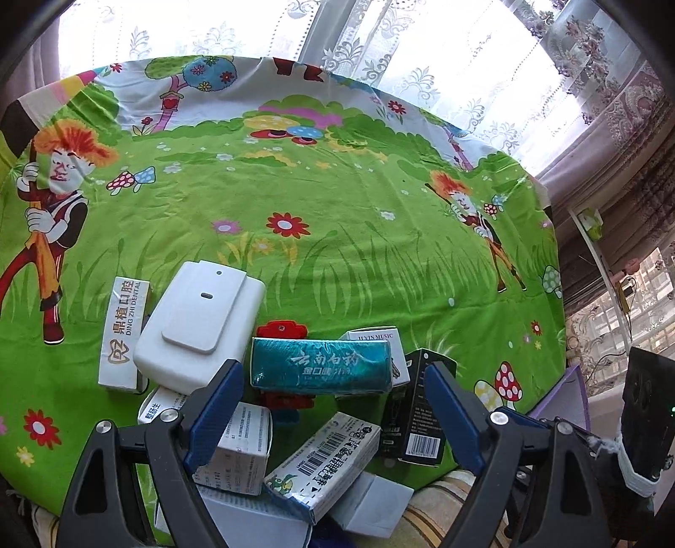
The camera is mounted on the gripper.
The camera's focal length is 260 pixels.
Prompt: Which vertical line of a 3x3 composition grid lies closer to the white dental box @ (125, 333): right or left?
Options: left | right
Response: left

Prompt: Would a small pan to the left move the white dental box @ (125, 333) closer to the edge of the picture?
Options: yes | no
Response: no

